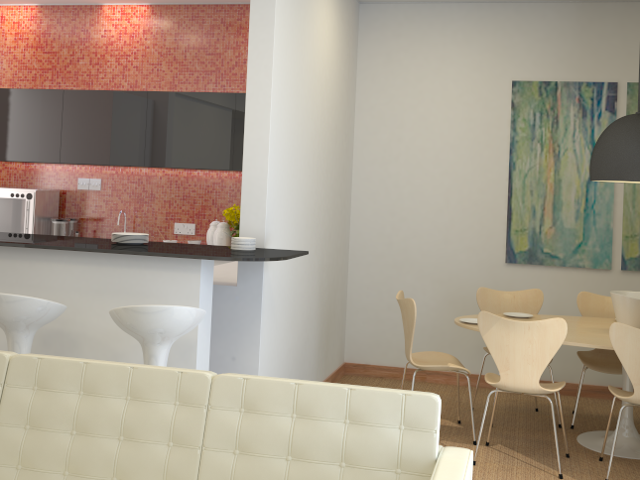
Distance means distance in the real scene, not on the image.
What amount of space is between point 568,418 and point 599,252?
1394 millimetres

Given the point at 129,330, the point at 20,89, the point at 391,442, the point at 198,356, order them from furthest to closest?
the point at 20,89, the point at 198,356, the point at 129,330, the point at 391,442

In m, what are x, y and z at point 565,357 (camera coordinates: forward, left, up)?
(7.20, -1.98, -0.94)

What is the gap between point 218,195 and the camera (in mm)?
7821

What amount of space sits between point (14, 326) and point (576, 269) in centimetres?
454

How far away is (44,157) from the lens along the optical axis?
7815 millimetres

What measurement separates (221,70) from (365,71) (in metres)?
1.31

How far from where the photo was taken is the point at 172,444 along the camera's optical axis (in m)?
3.07

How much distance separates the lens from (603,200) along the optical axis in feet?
23.1

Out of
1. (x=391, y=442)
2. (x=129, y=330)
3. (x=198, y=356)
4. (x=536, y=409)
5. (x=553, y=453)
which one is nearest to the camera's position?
(x=391, y=442)

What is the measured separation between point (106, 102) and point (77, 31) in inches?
36.6

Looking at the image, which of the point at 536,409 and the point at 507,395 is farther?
the point at 507,395

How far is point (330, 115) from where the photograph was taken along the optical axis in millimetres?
6608

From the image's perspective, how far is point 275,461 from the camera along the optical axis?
9.75 feet

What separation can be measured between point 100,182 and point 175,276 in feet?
12.3

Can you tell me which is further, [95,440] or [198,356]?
[198,356]

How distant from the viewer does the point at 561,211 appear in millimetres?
7124

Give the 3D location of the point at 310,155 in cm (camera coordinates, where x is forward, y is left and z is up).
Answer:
(606, 7, 59)

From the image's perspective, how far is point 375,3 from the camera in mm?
7406

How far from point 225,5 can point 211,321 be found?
11.7 ft

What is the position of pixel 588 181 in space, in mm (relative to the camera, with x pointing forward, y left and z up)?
(7058, -2167, 469)

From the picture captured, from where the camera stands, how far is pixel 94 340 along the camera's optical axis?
4.73 meters
